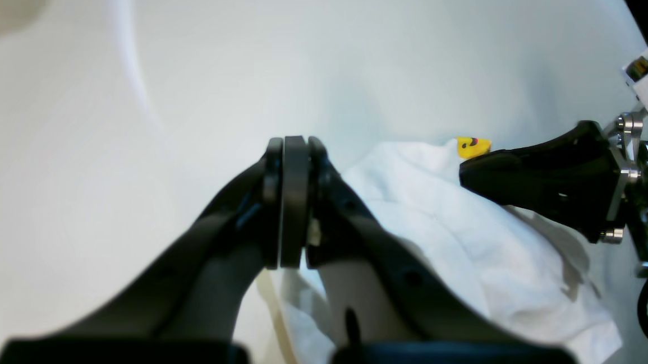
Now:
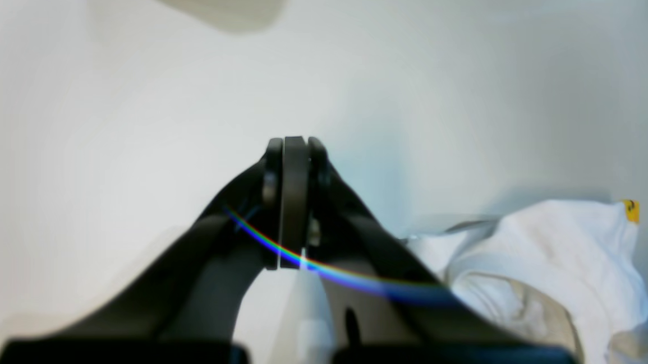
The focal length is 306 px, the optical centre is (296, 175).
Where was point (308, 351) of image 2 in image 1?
out of view
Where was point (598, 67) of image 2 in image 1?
[441, 7]
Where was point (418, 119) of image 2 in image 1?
[253, 104]
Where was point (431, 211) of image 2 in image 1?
hidden
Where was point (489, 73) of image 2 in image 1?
[328, 36]
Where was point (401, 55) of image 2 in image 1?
[222, 34]
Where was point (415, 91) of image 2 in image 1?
[245, 73]
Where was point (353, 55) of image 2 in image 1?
[161, 45]
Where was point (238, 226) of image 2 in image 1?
on the gripper
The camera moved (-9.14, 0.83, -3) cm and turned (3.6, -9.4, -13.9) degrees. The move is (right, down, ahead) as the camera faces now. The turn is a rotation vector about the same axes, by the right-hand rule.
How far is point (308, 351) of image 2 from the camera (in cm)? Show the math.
Match in image 1: out of view, so can't triangulate
Estimated depth ≈ 20.5 cm
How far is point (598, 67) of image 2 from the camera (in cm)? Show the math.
Match in image 1: (441, 7)
Lens distortion: too large to triangulate
Estimated depth ≈ 32.9 cm
